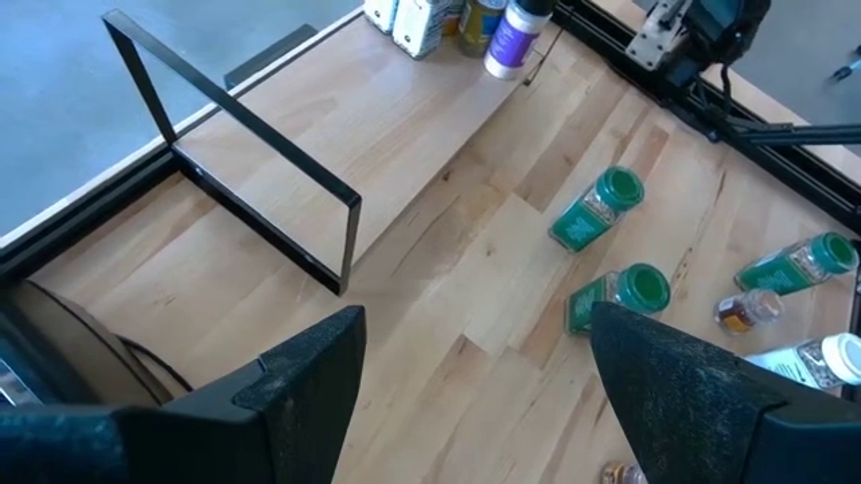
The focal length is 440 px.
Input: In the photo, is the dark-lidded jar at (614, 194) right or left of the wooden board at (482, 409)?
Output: right
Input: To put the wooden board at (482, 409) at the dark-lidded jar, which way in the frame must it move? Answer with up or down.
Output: up
